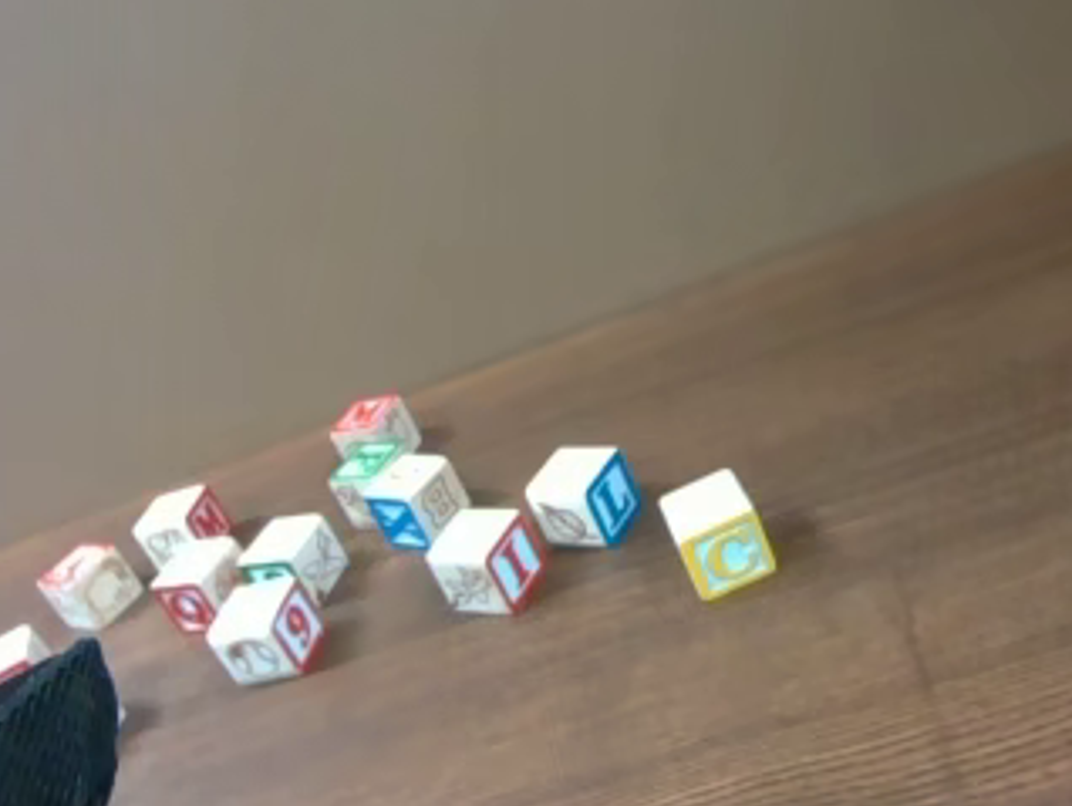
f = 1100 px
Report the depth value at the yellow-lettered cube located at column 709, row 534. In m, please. It's 0.381 meters away.
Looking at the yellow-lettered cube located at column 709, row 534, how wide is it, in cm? Best guess: 3.1 centimeters.
